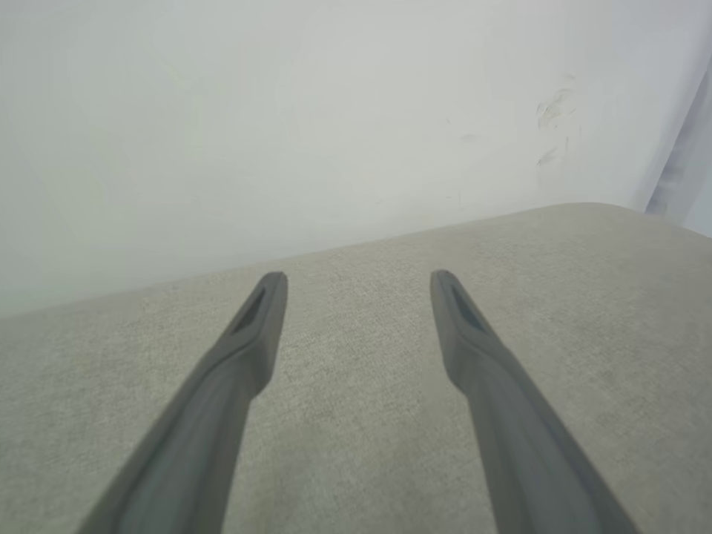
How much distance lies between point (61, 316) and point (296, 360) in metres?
0.19

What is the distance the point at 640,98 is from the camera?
707 mm

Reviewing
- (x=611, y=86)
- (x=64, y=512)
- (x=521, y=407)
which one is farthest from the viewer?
(x=611, y=86)

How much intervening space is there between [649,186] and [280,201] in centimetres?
94.7

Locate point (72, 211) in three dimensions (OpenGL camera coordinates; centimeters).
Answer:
(-29.9, 5.9, -38.7)

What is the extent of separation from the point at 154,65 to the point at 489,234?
0.39 metres

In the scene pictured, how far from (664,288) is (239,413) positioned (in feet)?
1.22

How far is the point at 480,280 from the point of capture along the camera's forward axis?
0.30 m

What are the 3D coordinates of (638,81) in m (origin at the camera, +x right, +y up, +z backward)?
(0.571, 0.376, -0.679)

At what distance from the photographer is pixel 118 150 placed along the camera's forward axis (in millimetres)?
380

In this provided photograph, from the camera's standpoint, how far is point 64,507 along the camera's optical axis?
15.1 centimetres

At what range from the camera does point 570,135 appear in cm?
67.2

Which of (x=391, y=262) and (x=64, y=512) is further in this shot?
(x=391, y=262)

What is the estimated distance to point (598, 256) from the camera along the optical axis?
35.2 centimetres

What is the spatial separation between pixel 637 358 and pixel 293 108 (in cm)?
41.8

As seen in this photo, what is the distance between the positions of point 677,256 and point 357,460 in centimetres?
40.4

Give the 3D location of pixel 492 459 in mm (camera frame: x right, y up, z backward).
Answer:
(24, -35, -65)

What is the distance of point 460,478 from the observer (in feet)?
0.54

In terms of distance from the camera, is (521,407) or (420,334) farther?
(420,334)

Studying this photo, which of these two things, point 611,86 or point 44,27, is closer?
point 44,27

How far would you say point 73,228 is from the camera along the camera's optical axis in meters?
0.39

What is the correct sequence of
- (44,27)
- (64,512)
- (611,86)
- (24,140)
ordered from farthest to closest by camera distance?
1. (611,86)
2. (24,140)
3. (44,27)
4. (64,512)

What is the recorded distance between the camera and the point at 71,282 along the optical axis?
0.42m
